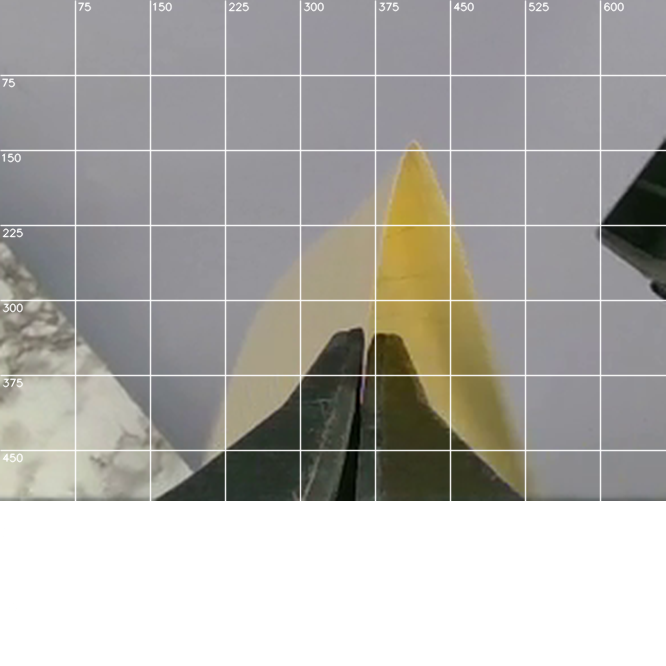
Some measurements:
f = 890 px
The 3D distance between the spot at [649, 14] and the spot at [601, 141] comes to 0.099 meters.
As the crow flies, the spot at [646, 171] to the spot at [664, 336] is 0.450 meters.
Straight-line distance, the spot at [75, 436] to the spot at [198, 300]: 0.151 meters.
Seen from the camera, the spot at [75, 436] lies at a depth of 0.680 meters.
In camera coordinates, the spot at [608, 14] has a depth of 0.637 meters.
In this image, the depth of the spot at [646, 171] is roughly 0.295 meters.
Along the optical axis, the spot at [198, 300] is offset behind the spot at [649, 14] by 0.135 meters.
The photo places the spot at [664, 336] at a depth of 0.704 meters.
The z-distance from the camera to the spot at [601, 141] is 0.666 meters.
